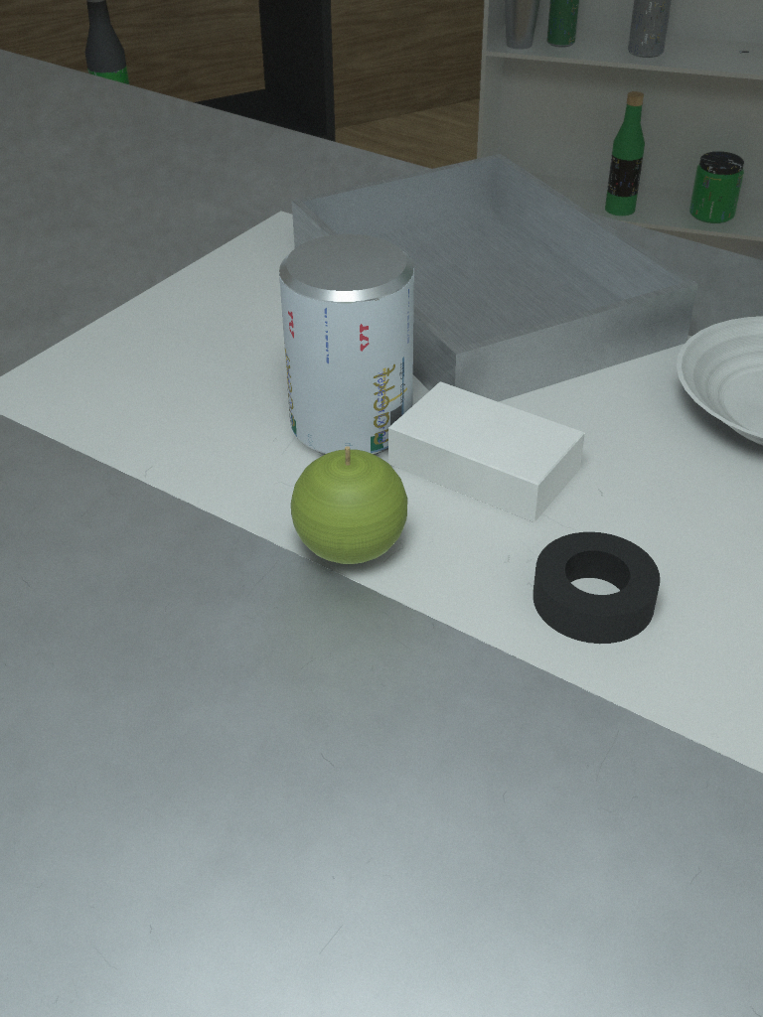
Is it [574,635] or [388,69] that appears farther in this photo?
[388,69]

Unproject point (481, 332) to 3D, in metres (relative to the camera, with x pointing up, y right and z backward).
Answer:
(0.120, 0.068, -0.760)

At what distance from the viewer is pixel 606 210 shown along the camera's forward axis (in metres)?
2.249

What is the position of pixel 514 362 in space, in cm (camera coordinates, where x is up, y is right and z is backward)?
(9.0, 8.1, -68.8)

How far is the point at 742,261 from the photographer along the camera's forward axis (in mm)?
841

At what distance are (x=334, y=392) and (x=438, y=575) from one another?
12.2 centimetres

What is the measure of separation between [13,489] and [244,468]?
0.132 metres

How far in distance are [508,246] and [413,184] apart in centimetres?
8.7

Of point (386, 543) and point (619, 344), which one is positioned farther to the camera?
point (619, 344)

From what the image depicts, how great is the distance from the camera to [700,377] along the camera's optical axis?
695 mm

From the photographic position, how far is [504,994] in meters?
0.410

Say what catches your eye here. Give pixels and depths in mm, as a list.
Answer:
- can (348, 340): 602 mm

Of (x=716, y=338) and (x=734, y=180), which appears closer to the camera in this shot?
(x=716, y=338)

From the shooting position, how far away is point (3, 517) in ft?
2.031

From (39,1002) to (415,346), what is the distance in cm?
43.8

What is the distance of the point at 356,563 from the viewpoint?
1.900ft

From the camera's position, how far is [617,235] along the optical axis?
778 mm

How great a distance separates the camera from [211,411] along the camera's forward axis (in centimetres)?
69.6
